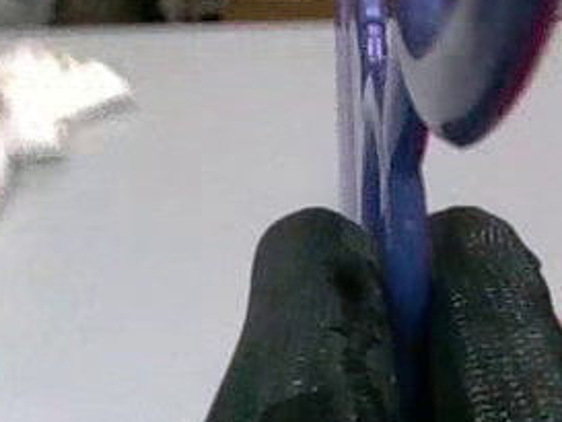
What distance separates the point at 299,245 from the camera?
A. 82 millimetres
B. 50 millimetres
A
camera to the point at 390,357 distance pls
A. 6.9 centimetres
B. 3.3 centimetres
A
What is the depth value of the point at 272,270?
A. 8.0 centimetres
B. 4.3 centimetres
A
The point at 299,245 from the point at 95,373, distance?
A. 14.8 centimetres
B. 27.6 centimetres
B
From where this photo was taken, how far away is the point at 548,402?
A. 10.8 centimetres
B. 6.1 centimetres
B
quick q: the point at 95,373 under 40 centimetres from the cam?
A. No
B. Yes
B
